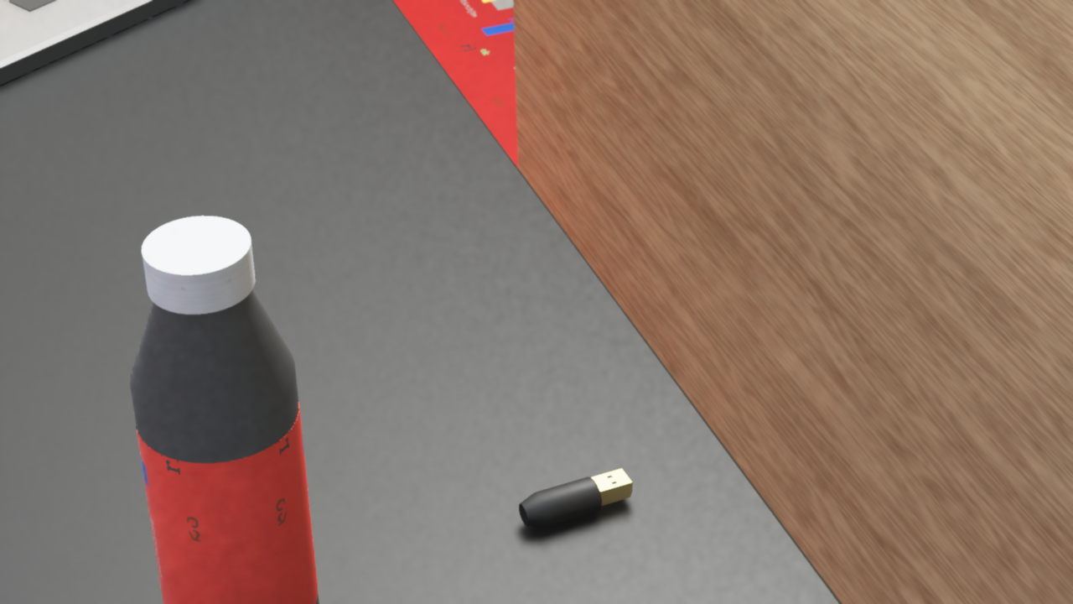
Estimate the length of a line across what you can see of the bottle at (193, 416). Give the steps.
True size: about 4.6 cm
Edge pixels: (136, 423), (298, 405)
Apparent size = sqrt((298 - 136)^2 + (423 - 405)^2) = 163 px
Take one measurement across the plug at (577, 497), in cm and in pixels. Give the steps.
True size: about 4.0 cm
Edge pixels: (520, 515), (631, 482)
Apparent size = sqrt((631 - 520)^2 + (515 - 482)^2) = 116 px
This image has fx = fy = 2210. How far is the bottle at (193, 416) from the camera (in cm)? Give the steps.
Depth = focal length * true size / apparent size = 2210 * 4.6 / 163 = 62.4 cm
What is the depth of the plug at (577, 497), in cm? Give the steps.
Depth = focal length * true size / apparent size = 2210 * 4.0 / 116 = 76.2 cm
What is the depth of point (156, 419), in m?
0.619
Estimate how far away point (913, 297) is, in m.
1.129
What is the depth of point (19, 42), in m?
1.001
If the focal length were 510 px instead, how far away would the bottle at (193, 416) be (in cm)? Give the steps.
Depth = focal length * true size / apparent size = 510 * 4.6 / 163 = 14.4 cm
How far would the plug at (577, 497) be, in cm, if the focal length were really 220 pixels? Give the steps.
Depth = focal length * true size / apparent size = 220 * 4.0 / 116 = 7.6 cm
